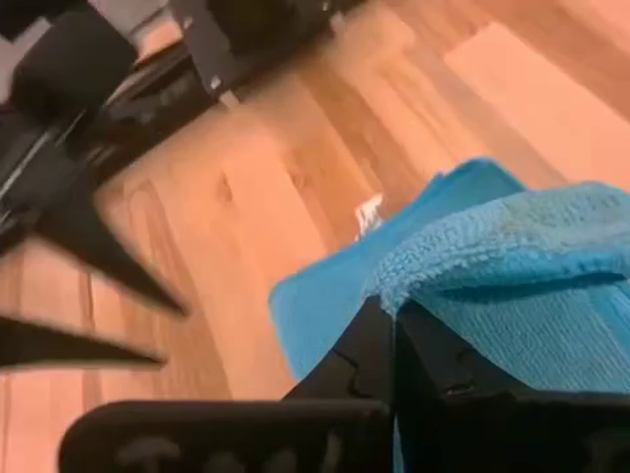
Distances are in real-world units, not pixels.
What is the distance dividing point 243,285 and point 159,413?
241mm

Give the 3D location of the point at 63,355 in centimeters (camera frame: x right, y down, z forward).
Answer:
(-9.1, 4.3, 15.9)

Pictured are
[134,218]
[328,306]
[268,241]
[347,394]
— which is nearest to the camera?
[347,394]

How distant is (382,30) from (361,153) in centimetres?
11.5

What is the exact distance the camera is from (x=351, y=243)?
0.254m

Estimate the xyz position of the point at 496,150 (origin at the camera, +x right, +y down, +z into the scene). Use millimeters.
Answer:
(105, -50, 240)

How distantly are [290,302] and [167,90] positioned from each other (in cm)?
23.9

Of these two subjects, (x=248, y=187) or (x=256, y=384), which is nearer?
(x=256, y=384)

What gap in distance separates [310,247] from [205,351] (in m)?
0.090

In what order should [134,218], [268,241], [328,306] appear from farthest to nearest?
1. [134,218]
2. [268,241]
3. [328,306]

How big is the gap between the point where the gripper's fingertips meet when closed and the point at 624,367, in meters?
0.113

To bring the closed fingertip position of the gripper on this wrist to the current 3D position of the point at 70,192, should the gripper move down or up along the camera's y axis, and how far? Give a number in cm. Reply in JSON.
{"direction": "up", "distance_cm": 3.6}

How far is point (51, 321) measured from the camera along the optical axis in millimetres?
338

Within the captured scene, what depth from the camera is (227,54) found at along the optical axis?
34.7cm

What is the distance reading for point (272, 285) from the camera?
26.5 cm

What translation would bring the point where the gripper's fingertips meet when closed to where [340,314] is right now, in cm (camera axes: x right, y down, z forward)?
(-0.4, 2.2, 11.3)

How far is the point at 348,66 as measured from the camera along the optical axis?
12.73 inches

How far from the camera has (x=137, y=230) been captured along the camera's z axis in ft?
1.125

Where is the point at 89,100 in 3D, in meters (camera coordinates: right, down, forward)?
(-0.085, -0.052, 0.167)

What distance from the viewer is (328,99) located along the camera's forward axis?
0.317 metres

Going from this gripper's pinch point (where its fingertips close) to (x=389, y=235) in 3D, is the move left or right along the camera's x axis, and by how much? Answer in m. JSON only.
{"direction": "right", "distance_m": 0.024}

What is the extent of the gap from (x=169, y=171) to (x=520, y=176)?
267 millimetres

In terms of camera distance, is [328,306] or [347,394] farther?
[328,306]

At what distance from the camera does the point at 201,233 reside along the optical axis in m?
0.311

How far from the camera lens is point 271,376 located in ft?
0.783

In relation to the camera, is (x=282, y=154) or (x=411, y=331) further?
(x=282, y=154)

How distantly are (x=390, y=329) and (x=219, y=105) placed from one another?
32.6cm
